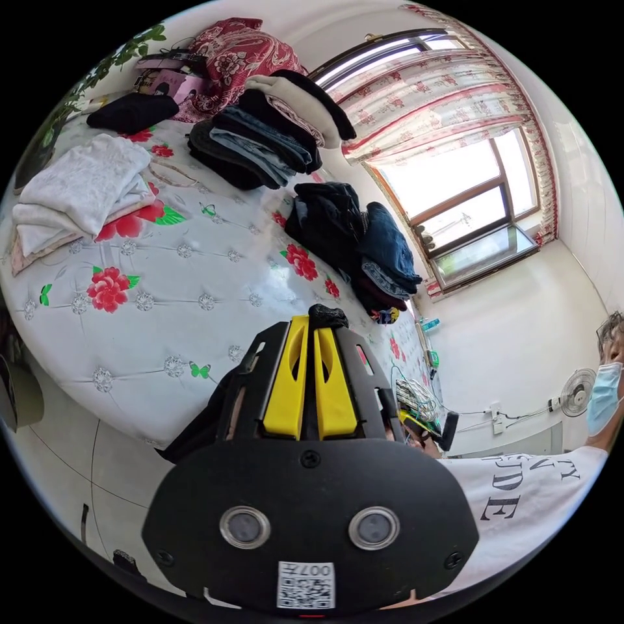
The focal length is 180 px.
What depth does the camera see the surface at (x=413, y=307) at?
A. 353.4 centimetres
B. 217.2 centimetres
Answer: B. 217.2 centimetres
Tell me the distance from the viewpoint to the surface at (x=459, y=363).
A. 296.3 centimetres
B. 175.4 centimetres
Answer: B. 175.4 centimetres
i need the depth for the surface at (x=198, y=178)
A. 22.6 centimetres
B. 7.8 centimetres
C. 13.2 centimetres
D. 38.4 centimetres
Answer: D. 38.4 centimetres
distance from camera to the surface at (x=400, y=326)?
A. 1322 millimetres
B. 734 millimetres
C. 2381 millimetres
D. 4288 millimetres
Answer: A. 1322 millimetres
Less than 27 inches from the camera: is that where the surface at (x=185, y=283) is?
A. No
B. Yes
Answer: B. Yes
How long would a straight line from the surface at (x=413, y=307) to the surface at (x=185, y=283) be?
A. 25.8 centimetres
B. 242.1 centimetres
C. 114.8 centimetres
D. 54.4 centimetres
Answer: B. 242.1 centimetres
